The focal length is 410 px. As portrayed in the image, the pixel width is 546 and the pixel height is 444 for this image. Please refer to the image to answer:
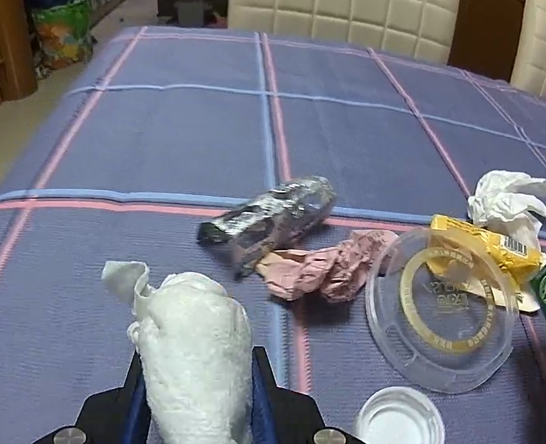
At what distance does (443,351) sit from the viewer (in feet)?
0.572

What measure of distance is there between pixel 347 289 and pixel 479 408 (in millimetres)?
90

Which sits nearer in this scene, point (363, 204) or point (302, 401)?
point (302, 401)

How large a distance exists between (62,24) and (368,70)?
2299 millimetres

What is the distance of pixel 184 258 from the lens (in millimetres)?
210

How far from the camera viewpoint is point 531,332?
20.8cm

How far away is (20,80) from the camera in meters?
1.855

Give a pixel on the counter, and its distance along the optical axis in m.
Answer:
(336,135), 0.329 m

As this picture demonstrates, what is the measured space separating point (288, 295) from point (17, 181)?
19.4cm

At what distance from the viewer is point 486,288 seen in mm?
197

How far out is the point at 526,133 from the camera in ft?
1.415

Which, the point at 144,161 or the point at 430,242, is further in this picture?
the point at 144,161

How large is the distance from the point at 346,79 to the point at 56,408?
16.03 inches

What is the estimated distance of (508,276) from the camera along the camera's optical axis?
0.218m

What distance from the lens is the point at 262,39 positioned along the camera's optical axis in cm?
49.9

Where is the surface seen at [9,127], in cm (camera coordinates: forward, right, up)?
(167.7, -124.0, 49.3)

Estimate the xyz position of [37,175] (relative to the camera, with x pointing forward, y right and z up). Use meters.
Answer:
(0.246, -0.156, 0.035)

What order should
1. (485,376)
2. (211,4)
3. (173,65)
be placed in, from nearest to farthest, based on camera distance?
(485,376)
(173,65)
(211,4)

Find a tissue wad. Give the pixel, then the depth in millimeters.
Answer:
[199, 371], 87 millimeters
